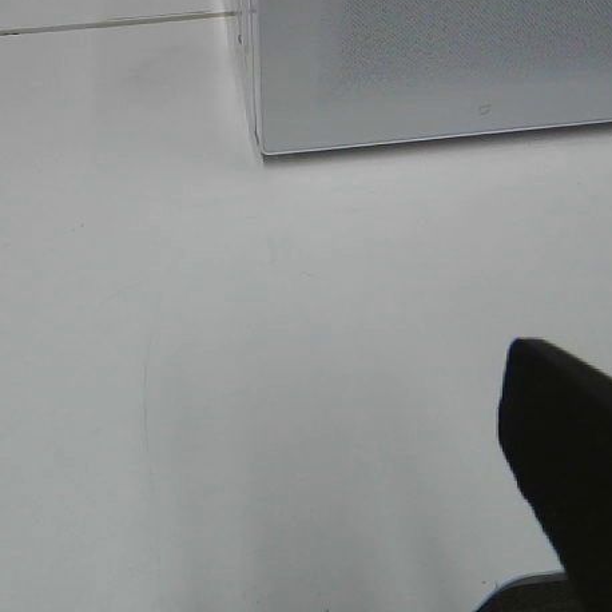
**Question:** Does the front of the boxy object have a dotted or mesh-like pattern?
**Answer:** Yes, it does.

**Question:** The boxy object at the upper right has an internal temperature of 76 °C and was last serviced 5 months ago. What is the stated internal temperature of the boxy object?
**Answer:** The stated internal temperature is 76 °C.

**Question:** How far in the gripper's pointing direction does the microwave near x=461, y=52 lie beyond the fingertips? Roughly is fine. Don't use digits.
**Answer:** Three hundred eighty-one millimetres

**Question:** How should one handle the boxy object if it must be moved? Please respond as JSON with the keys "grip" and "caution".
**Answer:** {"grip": "Support it from beneath on both sides", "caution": "Keep it level and avoid pressing on the front panel"}

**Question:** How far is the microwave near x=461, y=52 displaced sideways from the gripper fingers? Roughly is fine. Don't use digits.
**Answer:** Right by one hundred fifty-eight millimetres

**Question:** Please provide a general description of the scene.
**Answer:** A pale, mostly bare surface fills the majority of the view. A light grey, box-shaped object that resembles a microwave is partly visible at the upper right, with a patterned front. Dark parts, probably belonging to the gripper, appear at the lower right.

